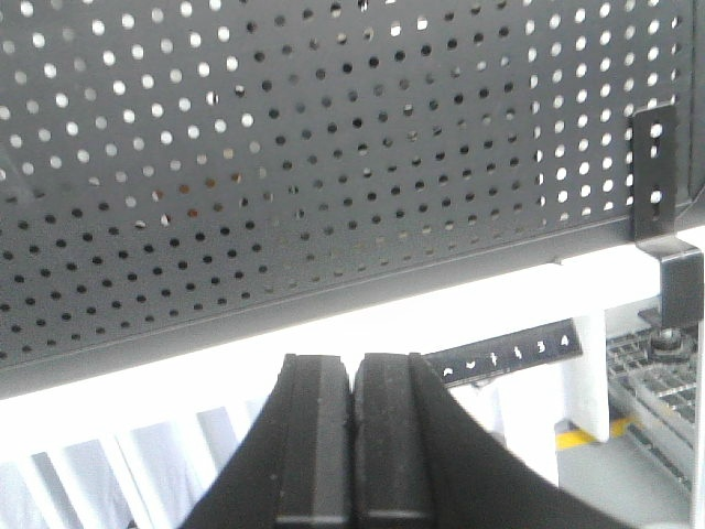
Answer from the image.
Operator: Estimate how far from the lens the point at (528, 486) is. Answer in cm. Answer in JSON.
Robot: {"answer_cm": 6.8}
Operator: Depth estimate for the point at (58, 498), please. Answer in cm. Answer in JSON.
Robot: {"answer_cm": 112.5}
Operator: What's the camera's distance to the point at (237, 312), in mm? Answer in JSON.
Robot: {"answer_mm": 365}
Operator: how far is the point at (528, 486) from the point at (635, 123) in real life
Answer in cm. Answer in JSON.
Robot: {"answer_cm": 34.2}
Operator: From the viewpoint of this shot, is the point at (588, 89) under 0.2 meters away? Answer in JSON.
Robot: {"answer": false}
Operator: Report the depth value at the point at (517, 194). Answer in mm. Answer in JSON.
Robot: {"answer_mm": 359}
